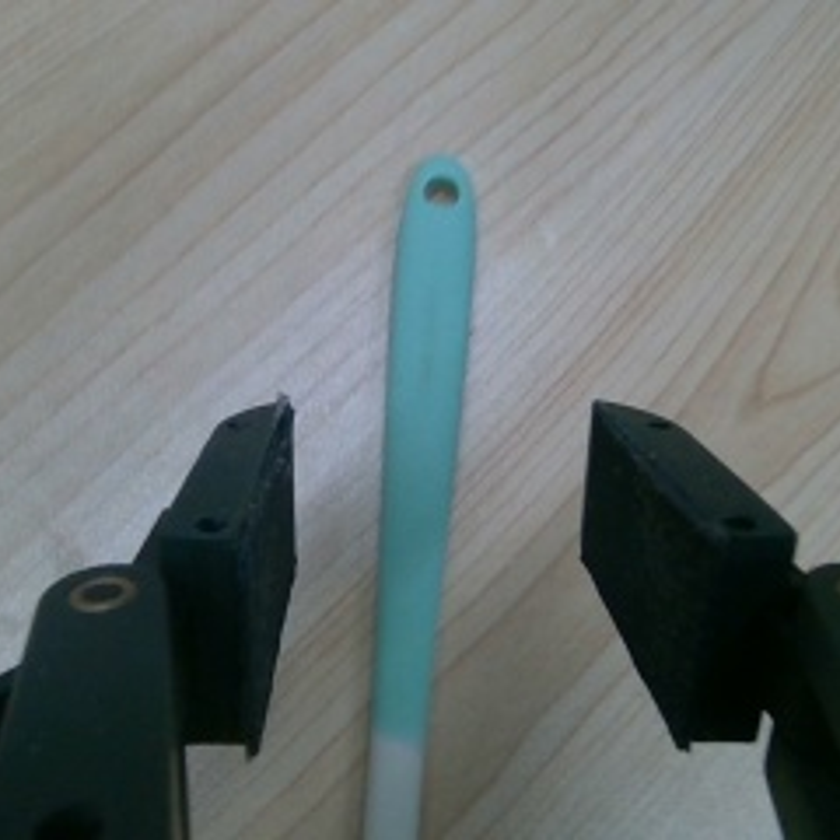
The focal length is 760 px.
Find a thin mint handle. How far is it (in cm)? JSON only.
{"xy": [432, 246], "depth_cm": 14.8}
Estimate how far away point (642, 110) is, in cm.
16.1
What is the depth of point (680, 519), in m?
0.077
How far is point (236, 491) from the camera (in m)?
0.081
